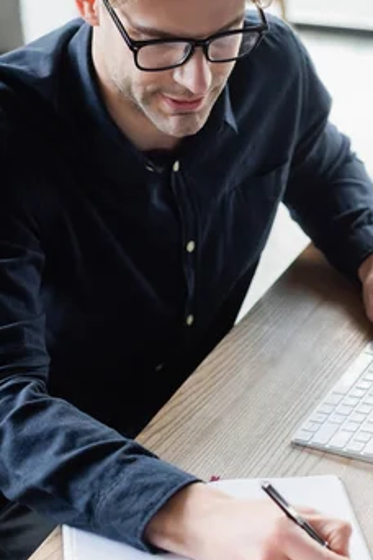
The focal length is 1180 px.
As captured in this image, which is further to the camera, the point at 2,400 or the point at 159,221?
the point at 159,221

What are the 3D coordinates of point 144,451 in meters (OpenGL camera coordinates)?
(-0.04, -0.16, -1.11)

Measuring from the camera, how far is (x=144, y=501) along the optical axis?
1040mm

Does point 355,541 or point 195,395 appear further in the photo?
point 195,395

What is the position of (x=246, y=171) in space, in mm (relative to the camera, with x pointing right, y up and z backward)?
(78, 142, -1544)

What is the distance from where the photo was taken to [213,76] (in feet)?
4.20

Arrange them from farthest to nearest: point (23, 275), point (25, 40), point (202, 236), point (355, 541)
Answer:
point (25, 40) → point (202, 236) → point (23, 275) → point (355, 541)

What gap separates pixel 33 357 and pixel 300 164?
622 mm

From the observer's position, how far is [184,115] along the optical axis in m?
1.29

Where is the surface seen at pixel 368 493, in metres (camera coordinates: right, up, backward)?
(0.18, -0.21, -1.13)

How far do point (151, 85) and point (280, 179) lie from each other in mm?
383

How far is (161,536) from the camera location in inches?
40.8

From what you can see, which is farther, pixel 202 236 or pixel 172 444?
pixel 202 236

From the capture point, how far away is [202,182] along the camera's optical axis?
4.77 ft

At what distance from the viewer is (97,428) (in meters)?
1.13

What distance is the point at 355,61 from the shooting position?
4573 mm

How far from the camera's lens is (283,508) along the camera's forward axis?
102cm

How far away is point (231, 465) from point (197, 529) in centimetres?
16

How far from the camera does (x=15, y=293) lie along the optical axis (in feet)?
4.03

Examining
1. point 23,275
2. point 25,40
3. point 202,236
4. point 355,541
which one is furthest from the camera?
point 25,40

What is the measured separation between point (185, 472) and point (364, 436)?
0.72 feet

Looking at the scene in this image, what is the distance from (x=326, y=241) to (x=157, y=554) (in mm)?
674

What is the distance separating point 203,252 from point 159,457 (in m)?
0.40
